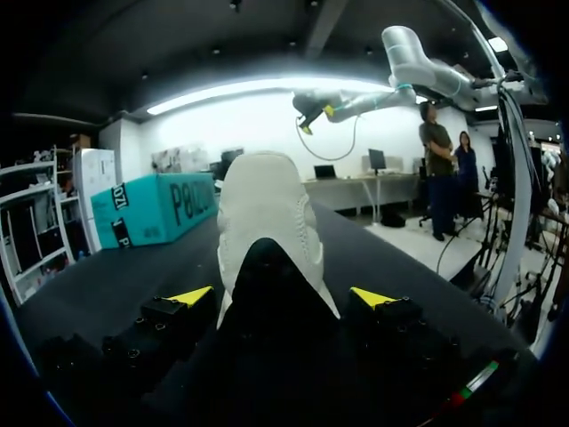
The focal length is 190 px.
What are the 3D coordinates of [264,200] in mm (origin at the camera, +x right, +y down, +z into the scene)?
(-10, -9, 95)

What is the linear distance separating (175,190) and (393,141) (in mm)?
4052

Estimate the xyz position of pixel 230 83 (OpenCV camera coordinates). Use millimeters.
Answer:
(-840, -2153, 2342)

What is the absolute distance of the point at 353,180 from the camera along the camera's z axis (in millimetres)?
2567

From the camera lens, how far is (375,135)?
10.296ft

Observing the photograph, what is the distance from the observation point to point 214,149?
300.5 cm

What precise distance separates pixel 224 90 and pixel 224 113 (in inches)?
19.29

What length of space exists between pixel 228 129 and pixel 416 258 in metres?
3.353

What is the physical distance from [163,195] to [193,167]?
276.8 cm

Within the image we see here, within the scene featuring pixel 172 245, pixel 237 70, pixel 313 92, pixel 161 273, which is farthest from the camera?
pixel 237 70

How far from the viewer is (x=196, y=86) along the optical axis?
2321 millimetres

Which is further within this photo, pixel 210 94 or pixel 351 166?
pixel 351 166

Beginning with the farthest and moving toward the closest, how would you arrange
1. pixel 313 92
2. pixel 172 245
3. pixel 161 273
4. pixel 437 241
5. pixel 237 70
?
pixel 237 70, pixel 437 241, pixel 313 92, pixel 172 245, pixel 161 273

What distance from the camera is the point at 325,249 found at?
0.265 m

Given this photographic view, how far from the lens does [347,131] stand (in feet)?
10.154

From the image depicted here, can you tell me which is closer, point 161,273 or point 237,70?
point 161,273

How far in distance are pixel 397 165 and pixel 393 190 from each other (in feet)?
1.841

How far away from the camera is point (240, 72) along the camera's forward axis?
7.696 ft

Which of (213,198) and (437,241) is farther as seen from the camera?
(437,241)

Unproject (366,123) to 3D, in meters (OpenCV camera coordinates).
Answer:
(1.630, -1.863, 3.083)

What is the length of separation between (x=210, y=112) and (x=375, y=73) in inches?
127.45

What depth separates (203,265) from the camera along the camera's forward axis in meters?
0.247

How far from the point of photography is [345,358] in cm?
8.8
